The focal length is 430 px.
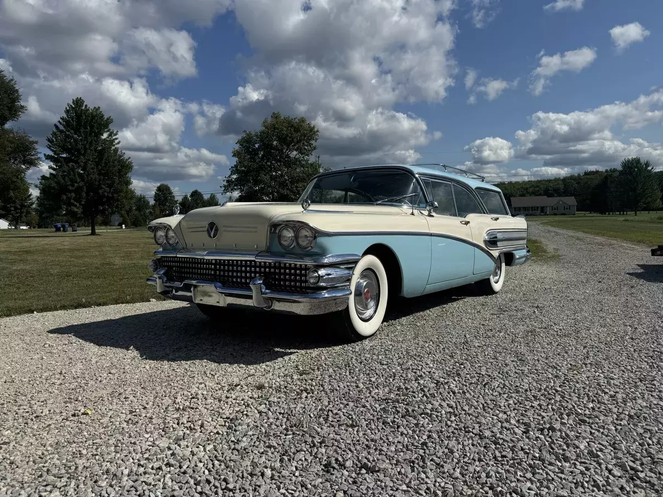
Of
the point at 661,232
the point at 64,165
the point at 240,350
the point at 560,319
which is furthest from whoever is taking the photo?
the point at 64,165

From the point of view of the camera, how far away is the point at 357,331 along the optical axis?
3.85 m

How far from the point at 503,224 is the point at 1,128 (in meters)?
32.3

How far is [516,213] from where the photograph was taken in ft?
25.2

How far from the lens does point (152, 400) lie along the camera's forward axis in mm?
2775

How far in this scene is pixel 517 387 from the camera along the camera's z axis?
2838 mm

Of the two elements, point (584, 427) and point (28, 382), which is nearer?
point (584, 427)

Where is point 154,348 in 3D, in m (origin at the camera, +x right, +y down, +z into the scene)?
(-1.61, 0.91, 3.94)

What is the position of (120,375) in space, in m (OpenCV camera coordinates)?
(-1.58, 0.95, 3.24)

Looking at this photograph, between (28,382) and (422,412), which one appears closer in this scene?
(422,412)

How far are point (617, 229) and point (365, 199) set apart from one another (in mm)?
27792

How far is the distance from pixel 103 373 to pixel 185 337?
1.06 m

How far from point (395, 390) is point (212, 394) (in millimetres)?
1201

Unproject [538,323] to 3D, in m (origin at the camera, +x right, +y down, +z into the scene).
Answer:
(2.15, 0.78, 4.50)

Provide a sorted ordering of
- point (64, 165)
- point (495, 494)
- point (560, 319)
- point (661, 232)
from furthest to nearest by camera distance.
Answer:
point (64, 165) > point (661, 232) > point (560, 319) > point (495, 494)

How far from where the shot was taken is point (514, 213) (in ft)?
24.4

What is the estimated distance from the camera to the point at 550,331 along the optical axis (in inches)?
166

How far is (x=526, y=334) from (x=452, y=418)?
2.04m

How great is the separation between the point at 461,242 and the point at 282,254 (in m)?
2.58

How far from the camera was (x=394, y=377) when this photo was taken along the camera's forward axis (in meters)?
3.05

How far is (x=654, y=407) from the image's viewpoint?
2.52 meters

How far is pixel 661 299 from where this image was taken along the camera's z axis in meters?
5.68

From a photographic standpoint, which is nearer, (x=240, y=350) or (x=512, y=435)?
(x=512, y=435)
